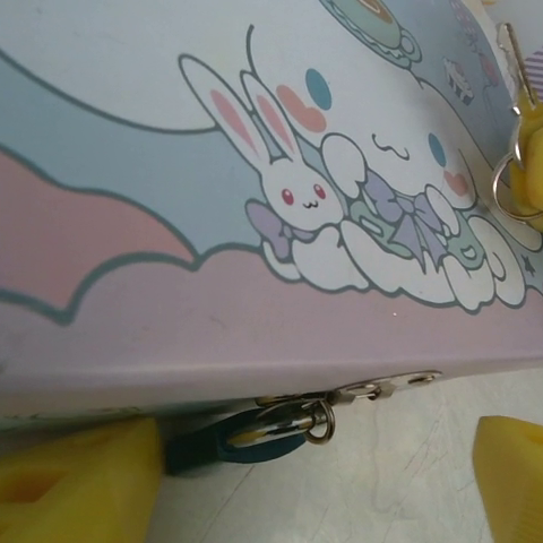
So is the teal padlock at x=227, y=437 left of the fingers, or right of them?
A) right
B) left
B

